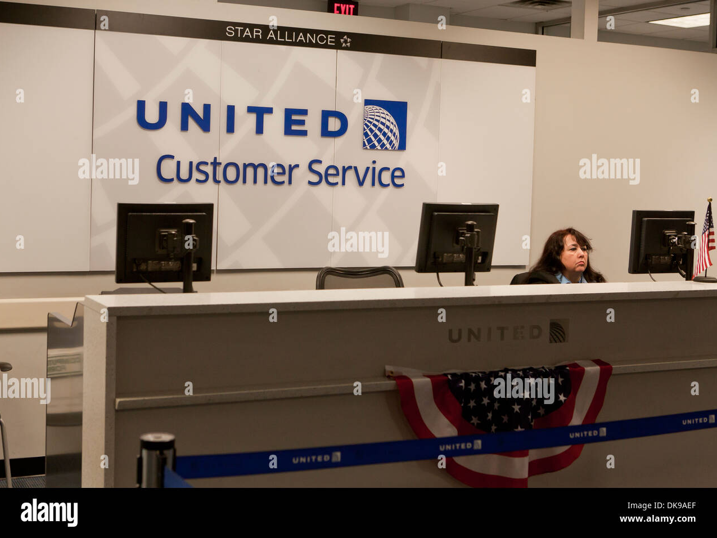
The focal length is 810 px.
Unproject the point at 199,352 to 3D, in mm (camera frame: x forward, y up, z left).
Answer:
(2465, -251, 482)

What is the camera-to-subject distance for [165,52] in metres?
4.90

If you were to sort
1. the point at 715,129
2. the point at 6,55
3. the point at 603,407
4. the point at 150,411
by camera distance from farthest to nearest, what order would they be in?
the point at 715,129
the point at 6,55
the point at 603,407
the point at 150,411

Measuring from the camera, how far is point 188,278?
11.7ft

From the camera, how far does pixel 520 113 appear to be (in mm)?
5918

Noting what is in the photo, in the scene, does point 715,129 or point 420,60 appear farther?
point 715,129

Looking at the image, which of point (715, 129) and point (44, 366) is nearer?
point (44, 366)

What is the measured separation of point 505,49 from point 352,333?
3.80m

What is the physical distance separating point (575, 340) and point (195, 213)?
1.76 meters

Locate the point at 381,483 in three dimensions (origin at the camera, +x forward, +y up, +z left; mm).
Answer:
(2740, -723, -78)

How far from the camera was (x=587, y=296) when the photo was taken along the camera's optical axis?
2.99 meters

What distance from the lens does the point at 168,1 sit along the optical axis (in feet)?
16.1

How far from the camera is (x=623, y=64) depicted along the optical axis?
6.28 m

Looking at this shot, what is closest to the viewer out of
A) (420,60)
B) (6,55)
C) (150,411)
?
(150,411)

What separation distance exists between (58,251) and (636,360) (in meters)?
3.26

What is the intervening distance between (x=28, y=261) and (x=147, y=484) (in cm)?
353

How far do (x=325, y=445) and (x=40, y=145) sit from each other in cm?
290

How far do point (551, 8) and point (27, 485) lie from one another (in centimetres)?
723

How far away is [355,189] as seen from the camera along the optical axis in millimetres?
5492

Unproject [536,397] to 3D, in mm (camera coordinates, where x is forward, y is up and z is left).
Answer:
(2858, -449, -626)

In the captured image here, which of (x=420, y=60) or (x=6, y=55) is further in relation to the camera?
(x=420, y=60)

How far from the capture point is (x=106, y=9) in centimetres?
476

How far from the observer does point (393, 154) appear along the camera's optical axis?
5.59 metres
